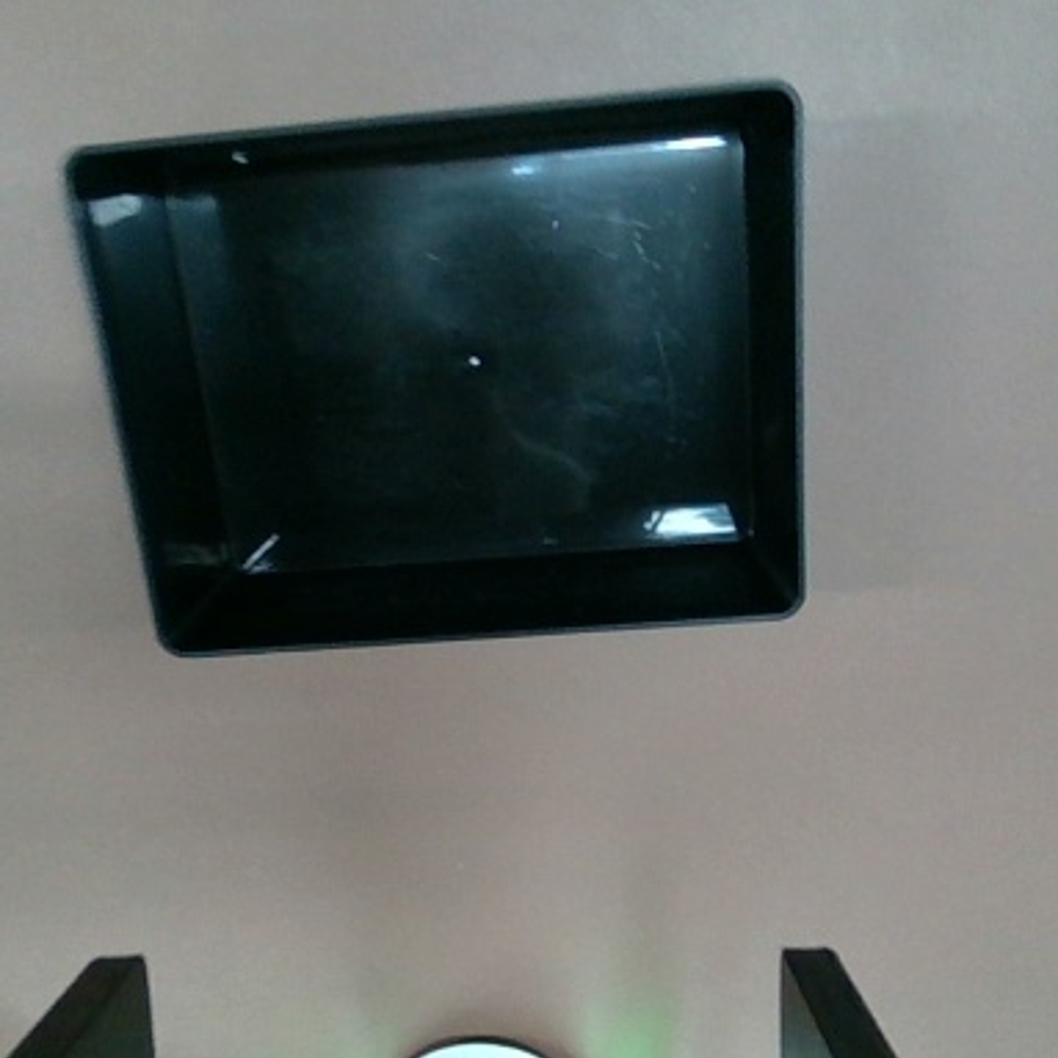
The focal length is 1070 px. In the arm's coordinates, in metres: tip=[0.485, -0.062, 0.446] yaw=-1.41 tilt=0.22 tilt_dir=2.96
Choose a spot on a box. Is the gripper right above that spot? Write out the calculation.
Box: pixel (448, 617)
Spot straight below the gripper: (567, 431)
Error right in the image ≈ -0.059 m
Error up in the image ≈ -0.083 m
Image right, in the arm's axes = (cos(yaw), sin(yaw)) = (cos(-1.41), sin(-1.41)) = (0.160, -0.987)
Image up, in the arm's axes = (-sin(yaw), cos(yaw)) = (0.987, 0.160)
Move = error right * image right + error up * image up = -0.059 * (0.160, -0.987) + (-0.083) * (0.987, 0.160) = (-0.091, 0.045) m
Target = tip + move = (0.485, -0.062) + (-0.091, 0.045) = (0.394, -0.017) m
Length of the move = sqrt((-0.091)^2 + 0.045^2) = 0.102 m
Lined up (within 0.02 m)? 0.102 >= 0.02, so no
